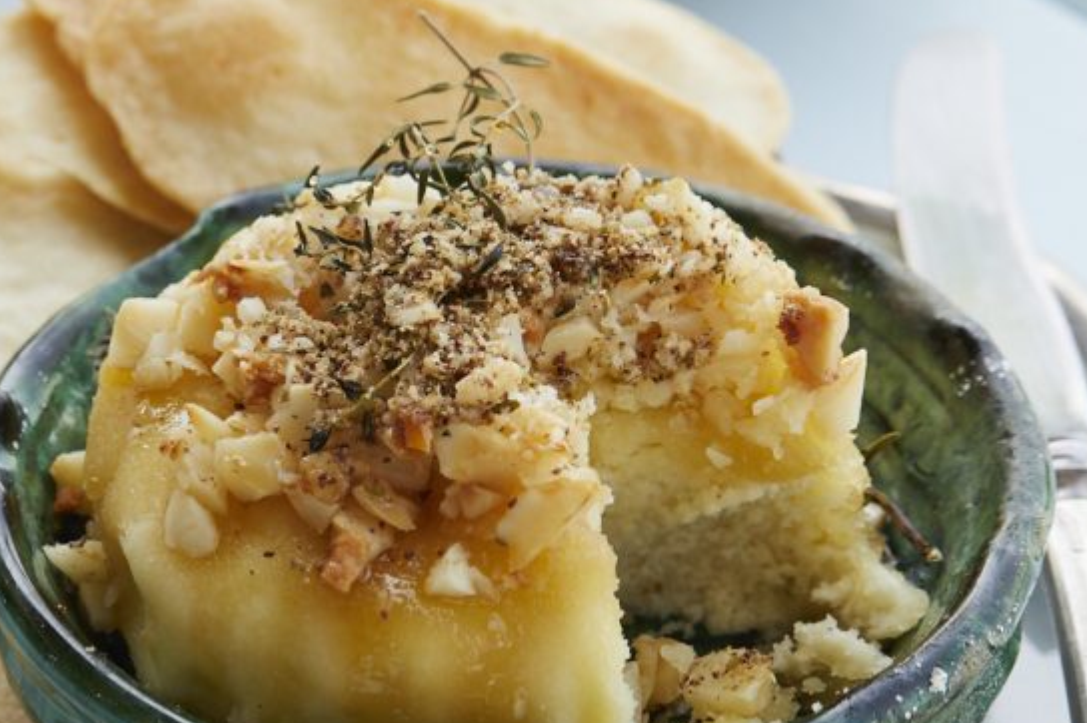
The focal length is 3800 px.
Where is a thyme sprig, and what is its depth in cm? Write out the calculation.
Location: (430, 168)
Edges: (310, 448), (502, 52)
Size in the image = √((502 - 310)² + (448 - 52)²) = 440 px
Real size ≈ 6.2 cm
Distance from the camera = focal length × real size / size in the image = 3800 × 6.2 / 440 = 53.5 cm
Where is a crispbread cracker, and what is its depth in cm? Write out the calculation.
Location: (350, 72)
Edges: (92, 42), (842, 216)
Size in the image = √((842 - 92)² + (216 - 42)²) = 770 px
Real size ≈ 12.1 cm
Distance from the camera = focal length × real size / size in the image = 3800 × 12.1 / 770 = 59.7 cm
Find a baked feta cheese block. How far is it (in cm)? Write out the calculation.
Location: (486, 484)
Edges: (60, 472), (864, 490)
Size in the image = √((864 - 60)² + (490 - 472)²) = 804 px
Real size ≈ 10.6 cm
Distance from the camera = focal length × real size / size in the image = 3800 × 10.6 / 804 = 50.1 cm
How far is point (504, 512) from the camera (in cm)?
47.9
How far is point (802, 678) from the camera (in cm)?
50.7
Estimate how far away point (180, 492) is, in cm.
49.0
